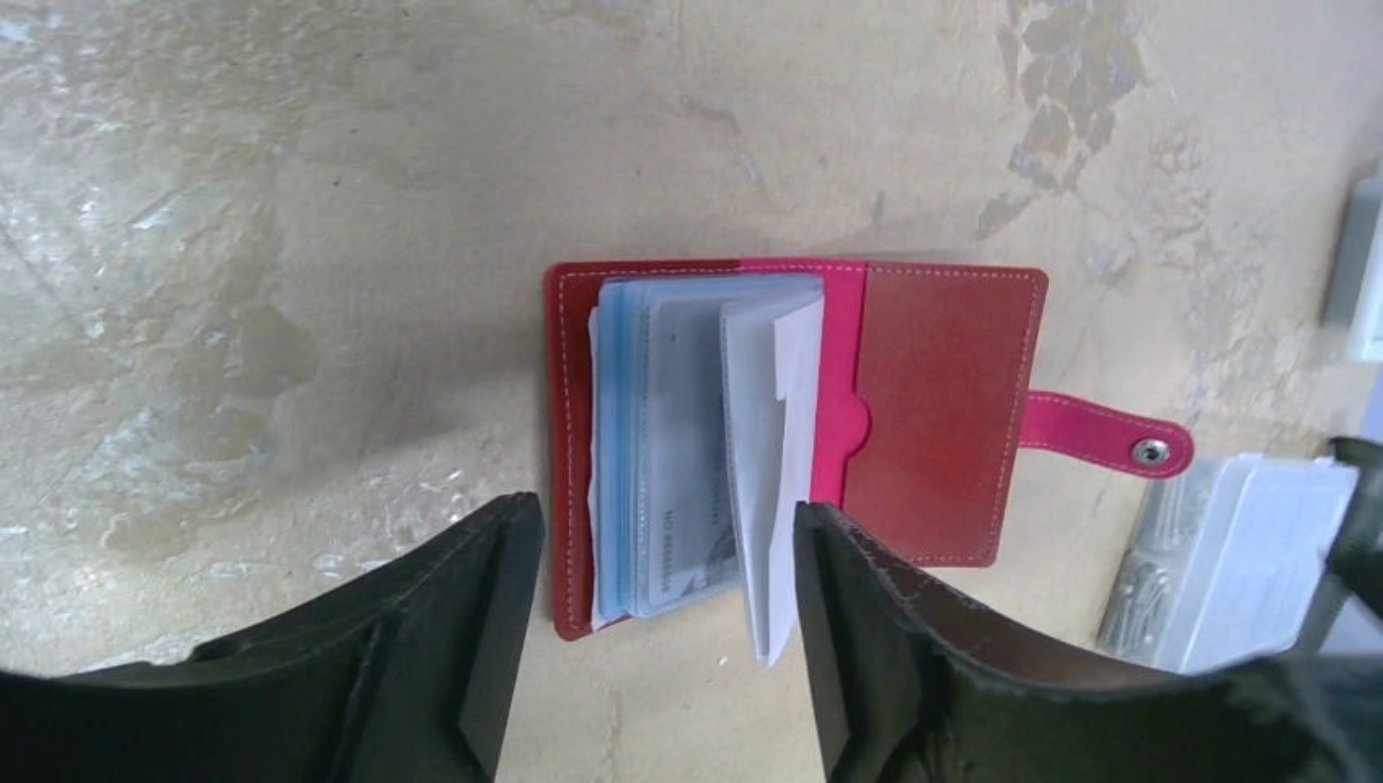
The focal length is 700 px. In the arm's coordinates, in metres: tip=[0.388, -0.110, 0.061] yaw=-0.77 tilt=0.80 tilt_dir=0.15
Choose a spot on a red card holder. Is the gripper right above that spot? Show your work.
Red card holder: at (928, 408)
Where the gripper would land: (589, 461)
Offset right in the image ≈ 0.112 m
Offset up in the image ≈ 0.003 m
Image right, in the arm's axes = (cos(yaw), sin(yaw)) = (cos(-0.77), sin(-0.77)) = (0.718, -0.696)
Image up, in the arm's axes = (-sin(yaw), cos(yaw)) = (0.696, 0.718)
Move = offset right · image right + offset up · image up = 0.112 · (0.718, -0.696) + 0.003 · (0.696, 0.718) = (0.083, -0.076) m
Target = tip + move = (0.388, -0.110) + (0.083, -0.076) = (0.471, -0.186) m
Length of the move = √(0.083² + (-0.076)²) = 0.113 m
Lined up (within 0.02 m)? 0.113 ≥ 0.02, so no
